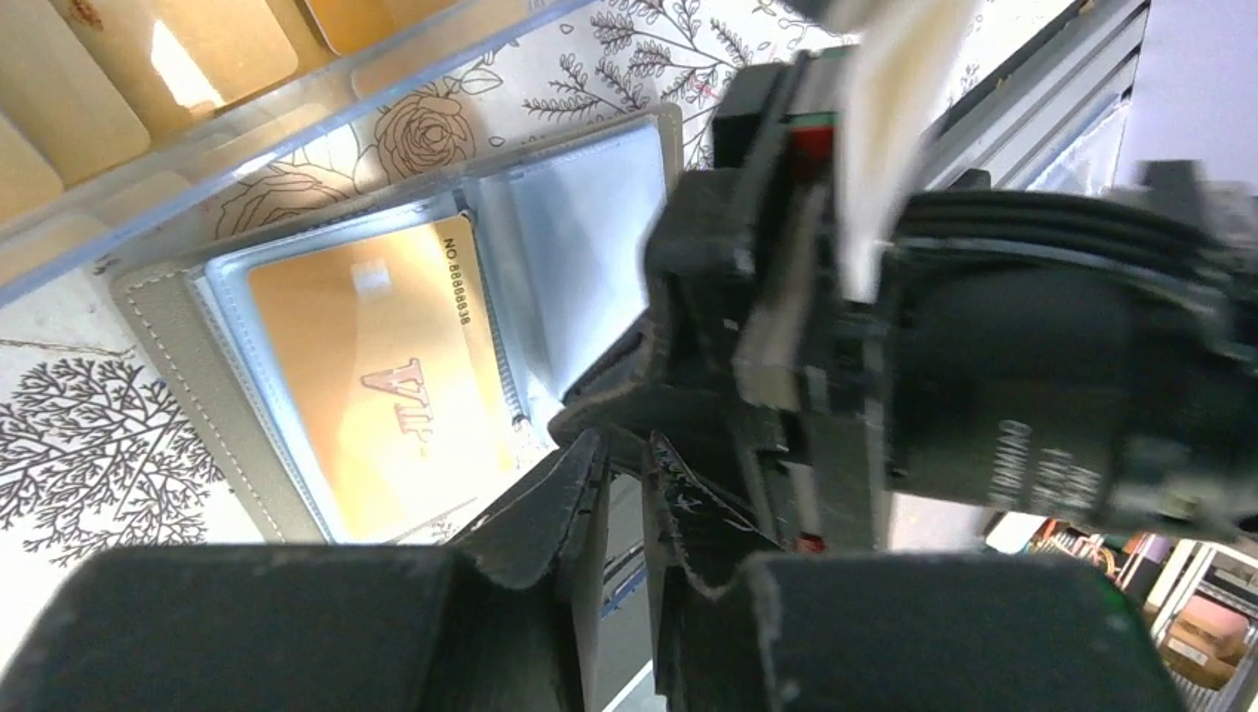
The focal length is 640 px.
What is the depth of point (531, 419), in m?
0.222
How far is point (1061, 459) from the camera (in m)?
0.097
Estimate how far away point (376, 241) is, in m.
0.154
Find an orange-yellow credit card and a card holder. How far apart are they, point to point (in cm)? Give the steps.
Orange-yellow credit card: at (373, 310), depth ≈ 16.0 cm
Card holder: at (181, 297), depth ≈ 14.4 cm
Difference in the image plane ≈ 3.7 cm
Depth difference = 16.0 − 14.4 = 1.6 cm
Straight-line distance = √(difference in the image plane² + depth difference²) = √(3.7² + 1.6²) = 4.0 cm
